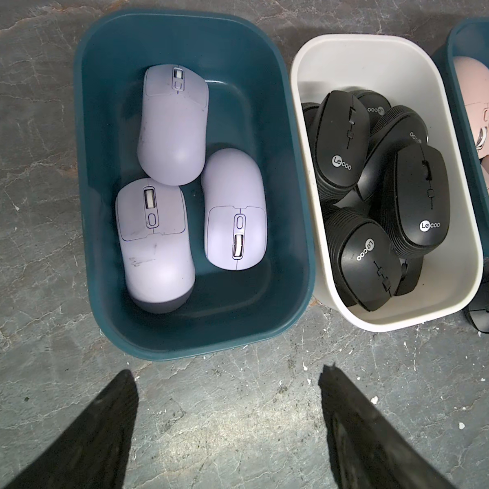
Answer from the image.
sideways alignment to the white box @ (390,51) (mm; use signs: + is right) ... 159
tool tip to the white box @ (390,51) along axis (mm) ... 255
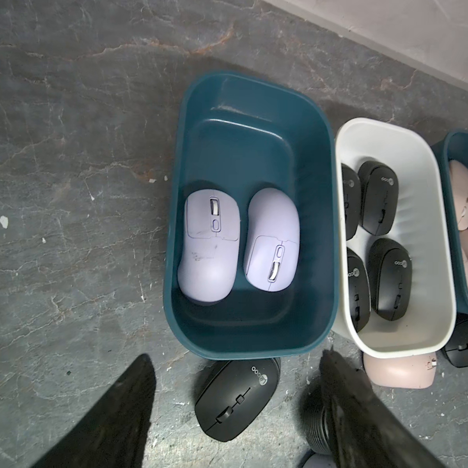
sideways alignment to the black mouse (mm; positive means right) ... -3
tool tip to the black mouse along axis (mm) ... 88
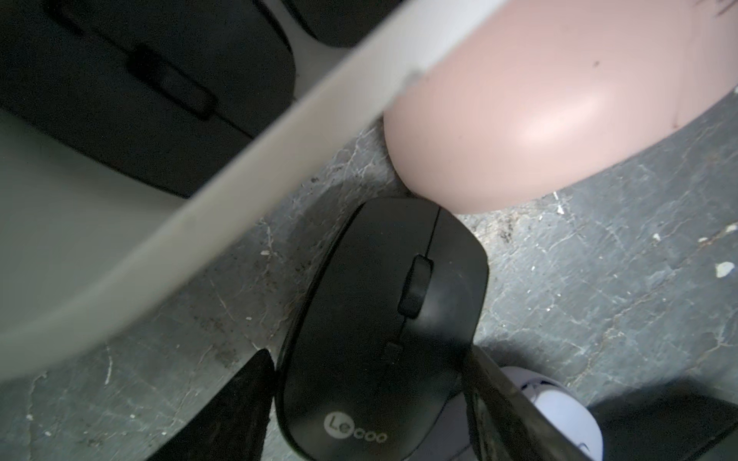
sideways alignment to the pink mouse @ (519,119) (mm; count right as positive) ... 35
